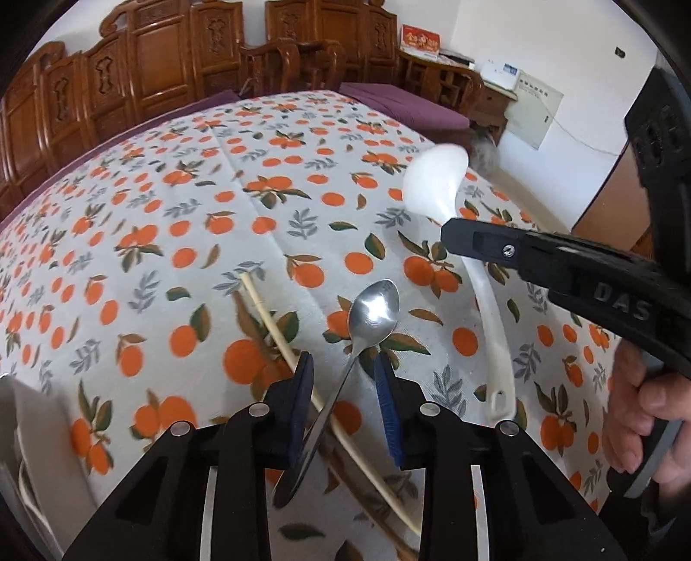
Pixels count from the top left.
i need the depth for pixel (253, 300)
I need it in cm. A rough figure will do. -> about 16 cm
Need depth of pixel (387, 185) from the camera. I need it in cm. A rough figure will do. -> about 26 cm
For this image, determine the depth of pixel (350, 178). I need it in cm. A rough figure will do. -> about 26 cm
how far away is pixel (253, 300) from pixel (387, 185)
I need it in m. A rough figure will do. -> about 0.18 m
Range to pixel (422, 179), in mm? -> about 138 mm
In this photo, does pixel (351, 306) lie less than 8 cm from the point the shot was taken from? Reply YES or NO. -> NO
